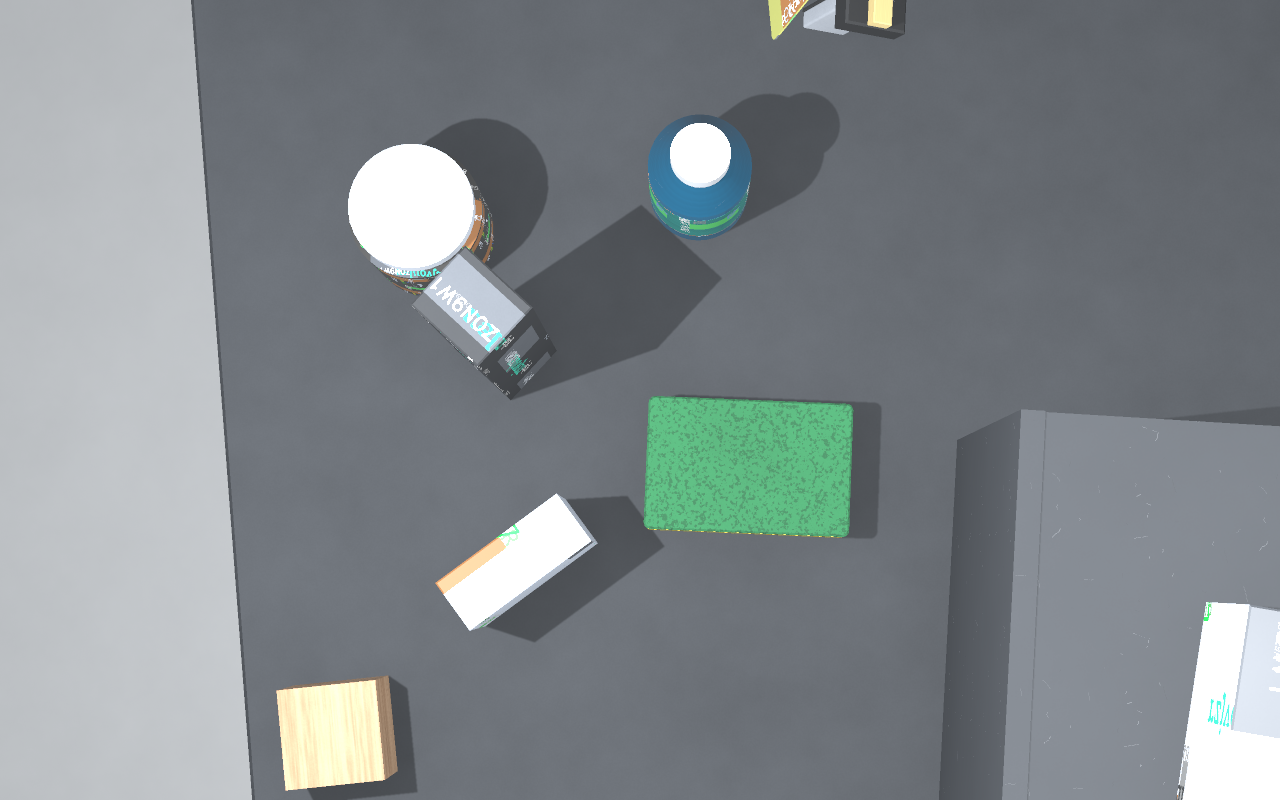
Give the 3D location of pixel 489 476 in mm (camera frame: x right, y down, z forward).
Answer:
(-81, 41, 1176)

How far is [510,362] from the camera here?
1064 millimetres

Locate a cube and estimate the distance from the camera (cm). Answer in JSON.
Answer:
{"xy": [337, 732], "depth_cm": 111.6}

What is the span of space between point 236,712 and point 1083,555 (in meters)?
0.990

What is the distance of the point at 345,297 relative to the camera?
1.185m

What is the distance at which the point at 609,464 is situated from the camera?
1176mm

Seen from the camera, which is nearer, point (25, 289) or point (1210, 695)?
point (1210, 695)

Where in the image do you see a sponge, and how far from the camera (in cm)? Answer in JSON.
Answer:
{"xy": [748, 466], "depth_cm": 114.3}

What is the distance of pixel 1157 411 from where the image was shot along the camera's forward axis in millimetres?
1172

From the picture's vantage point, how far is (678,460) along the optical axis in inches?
45.05

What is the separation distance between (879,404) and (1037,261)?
116mm

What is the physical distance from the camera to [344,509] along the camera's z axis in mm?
1176

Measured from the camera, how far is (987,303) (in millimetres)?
1179

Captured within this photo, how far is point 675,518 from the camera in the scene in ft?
3.746

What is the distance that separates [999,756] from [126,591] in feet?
3.300

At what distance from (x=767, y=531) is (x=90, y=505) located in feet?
2.711

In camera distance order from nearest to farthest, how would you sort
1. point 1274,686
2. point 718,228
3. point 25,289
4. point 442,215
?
1. point 1274,686
2. point 442,215
3. point 718,228
4. point 25,289

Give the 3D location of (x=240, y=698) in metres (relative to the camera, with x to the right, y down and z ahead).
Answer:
(-0.324, 0.242, 1.771)

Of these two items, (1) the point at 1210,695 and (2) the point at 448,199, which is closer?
(1) the point at 1210,695
